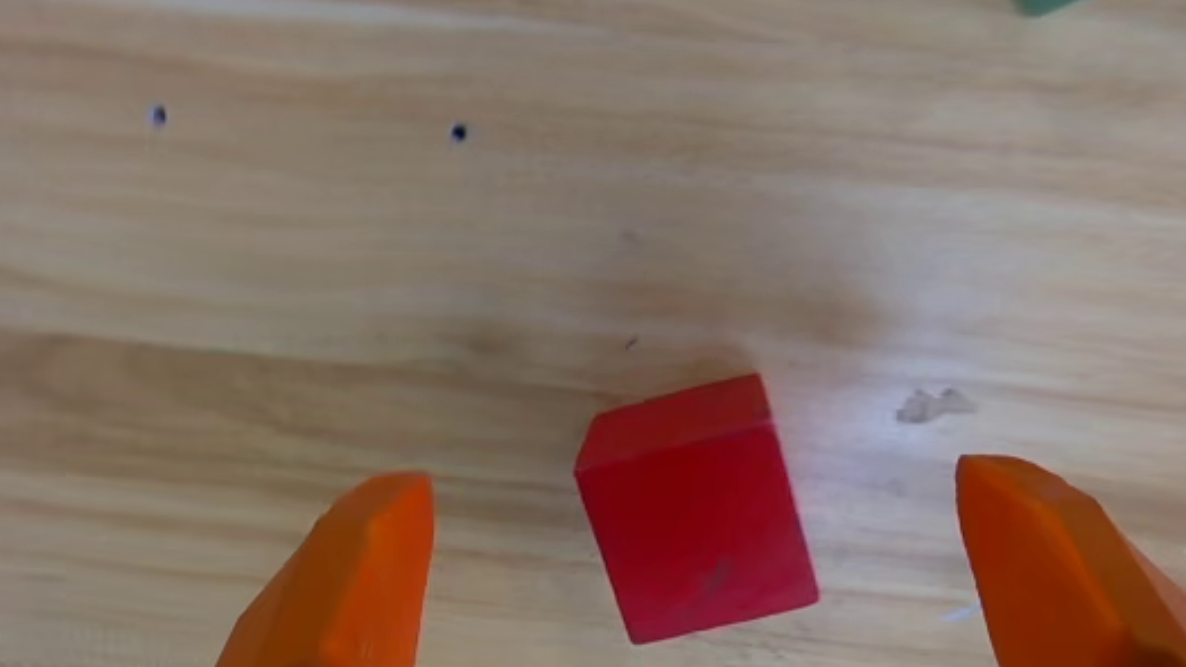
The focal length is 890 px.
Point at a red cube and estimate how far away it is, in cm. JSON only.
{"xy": [681, 475], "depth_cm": 17.0}
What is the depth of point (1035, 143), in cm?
18.6
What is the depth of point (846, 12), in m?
0.180
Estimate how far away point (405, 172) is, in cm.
19.5
